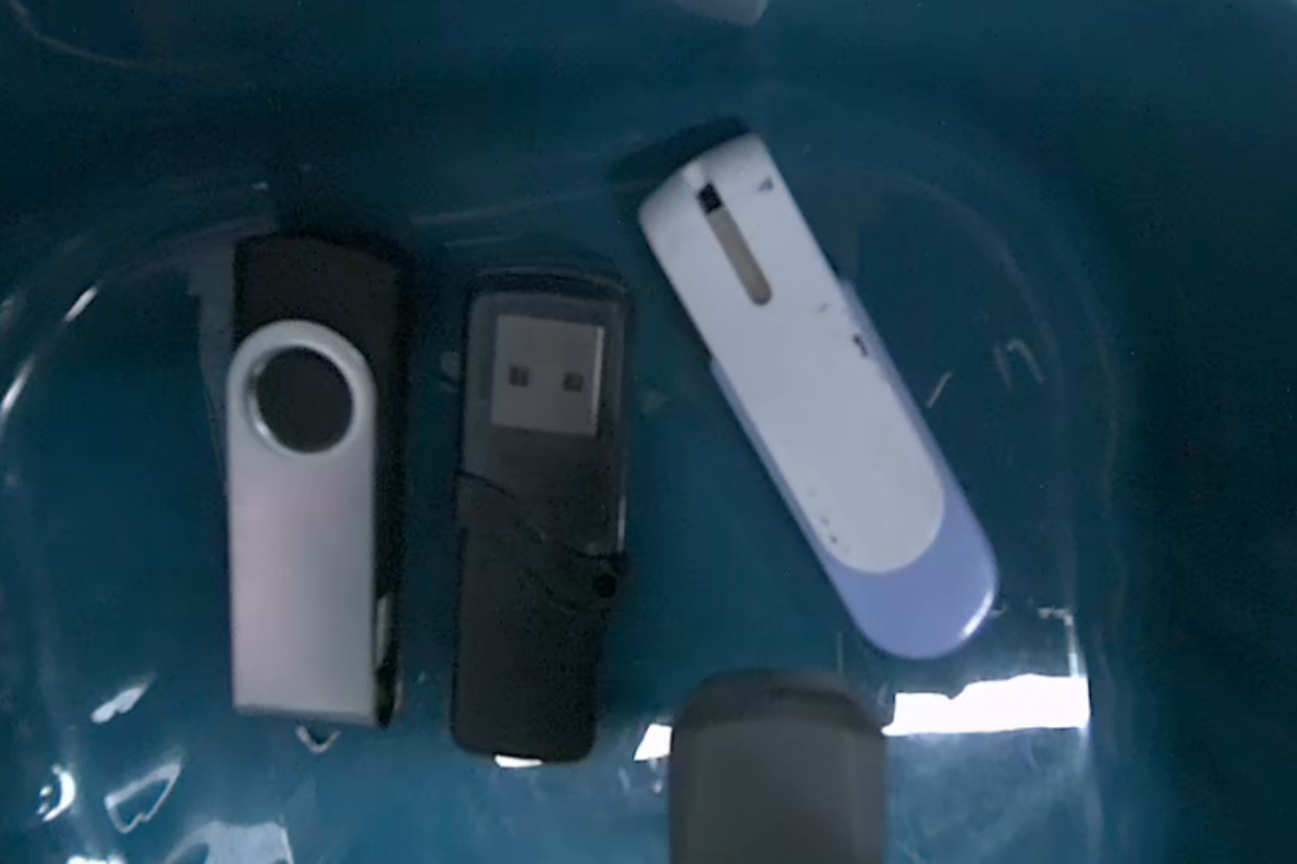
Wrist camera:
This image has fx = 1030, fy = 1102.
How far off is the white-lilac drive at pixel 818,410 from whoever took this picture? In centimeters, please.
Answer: Around 11.1 cm
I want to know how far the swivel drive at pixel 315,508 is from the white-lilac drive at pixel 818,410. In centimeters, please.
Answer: Around 5.6 cm
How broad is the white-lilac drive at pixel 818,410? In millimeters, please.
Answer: Around 17 mm
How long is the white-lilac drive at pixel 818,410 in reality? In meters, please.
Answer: Around 0.058 m
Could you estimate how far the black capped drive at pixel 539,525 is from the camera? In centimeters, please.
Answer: Around 11.3 cm
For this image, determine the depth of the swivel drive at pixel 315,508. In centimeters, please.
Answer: Around 11.3 cm
